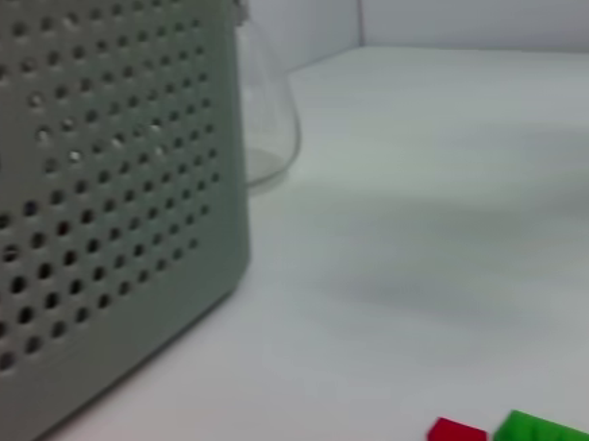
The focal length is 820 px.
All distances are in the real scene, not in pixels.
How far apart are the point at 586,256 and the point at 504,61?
0.46 m

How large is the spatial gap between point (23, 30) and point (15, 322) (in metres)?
0.09

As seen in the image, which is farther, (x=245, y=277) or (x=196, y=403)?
(x=245, y=277)

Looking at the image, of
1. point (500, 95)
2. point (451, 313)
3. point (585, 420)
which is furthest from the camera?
point (500, 95)

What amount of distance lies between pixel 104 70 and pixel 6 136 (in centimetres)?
4.4

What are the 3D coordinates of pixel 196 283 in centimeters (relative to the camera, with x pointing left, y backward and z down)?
(3.9, -33.0, 2.5)

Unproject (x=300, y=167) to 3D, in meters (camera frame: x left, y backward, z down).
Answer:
(-0.004, -0.532, -0.034)

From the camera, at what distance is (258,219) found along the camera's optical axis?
45.4 centimetres

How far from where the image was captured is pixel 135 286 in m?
0.30

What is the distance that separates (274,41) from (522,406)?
57.8 cm

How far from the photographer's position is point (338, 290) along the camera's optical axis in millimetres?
365

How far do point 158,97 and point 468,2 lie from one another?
0.64m

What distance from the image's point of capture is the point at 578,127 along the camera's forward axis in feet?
1.85

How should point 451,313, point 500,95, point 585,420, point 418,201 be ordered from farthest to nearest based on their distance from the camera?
point 500,95 > point 418,201 > point 451,313 > point 585,420

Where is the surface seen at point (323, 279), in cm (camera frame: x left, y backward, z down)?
(-1.3, -37.6, 2.7)

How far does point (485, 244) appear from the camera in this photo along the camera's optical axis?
397 mm

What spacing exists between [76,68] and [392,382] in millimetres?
151

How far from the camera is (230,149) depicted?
33.9 centimetres

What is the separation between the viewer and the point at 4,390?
25.3 centimetres

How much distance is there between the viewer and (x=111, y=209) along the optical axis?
11.11 inches

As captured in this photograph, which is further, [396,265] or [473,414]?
[396,265]

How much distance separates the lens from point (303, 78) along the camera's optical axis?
0.79m
